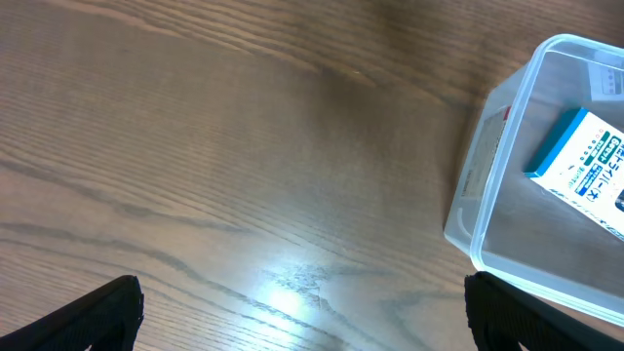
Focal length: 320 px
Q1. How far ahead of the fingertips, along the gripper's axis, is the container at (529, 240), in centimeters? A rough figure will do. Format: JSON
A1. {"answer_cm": 19}

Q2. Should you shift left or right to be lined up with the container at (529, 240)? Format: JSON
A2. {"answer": "right"}

